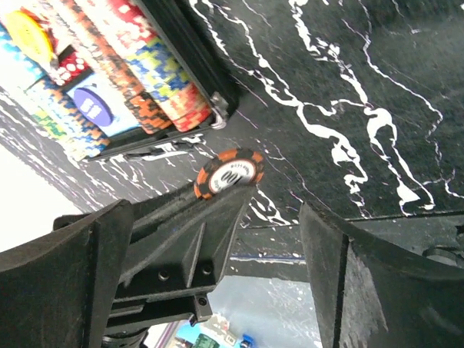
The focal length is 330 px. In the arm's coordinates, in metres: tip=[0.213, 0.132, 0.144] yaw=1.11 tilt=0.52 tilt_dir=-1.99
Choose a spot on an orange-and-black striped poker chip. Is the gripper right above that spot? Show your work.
Orange-and-black striped poker chip: pixel (236, 167)
Going straight down, the gripper lands at: (316, 59)
Gap right in the image ≈ -0.006 m
Gap up in the image ≈ -0.012 m
Image right, in the arm's axes = (cos(yaw), sin(yaw)) = (cos(1.11), sin(1.11)) = (0.445, 0.896)
Image up, in the arm's axes = (-sin(yaw), cos(yaw)) = (-0.896, 0.445)
Move = gap right × image right + gap up × image up = -0.006 × (0.445, 0.896) + (-0.012) × (-0.896, 0.445) = (0.008, -0.011) m
Target = tip + move = (0.213, 0.132) + (0.008, -0.011) = (0.221, 0.121) m
Distance to move = √(0.008² + (-0.011)²) = 0.014 m
Lined up (within 0.02 m)? 0.014 < 0.02, so yes
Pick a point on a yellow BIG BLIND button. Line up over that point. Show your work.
Yellow BIG BLIND button: pixel (28, 34)
Going straight down, the gripper lands at: (316, 59)
Gap right in the image ≈ -0.251 m
Gap up in the image ≈ -0.031 m (as if seen from straight overhead; perspective puts the point's pixel above the landing spot)
Image right, in the arm's axes = (cos(yaw), sin(yaw)) = (cos(1.11), sin(1.11)) = (0.445, 0.896)
Image up, in the arm's axes = (-sin(yaw), cos(yaw)) = (-0.896, 0.445)
Move = gap right × image right + gap up × image up = -0.251 × (0.445, 0.896) + (-0.031) × (-0.896, 0.445) = (-0.084, -0.239) m
Target = tip + move = (0.213, 0.132) + (-0.084, -0.239) = (0.129, -0.107) m
Distance to move = √((-0.084)² + (-0.239)²) = 0.253 m
Lined up already (within 0.02 m)? 0.253 ≥ 0.02, so no
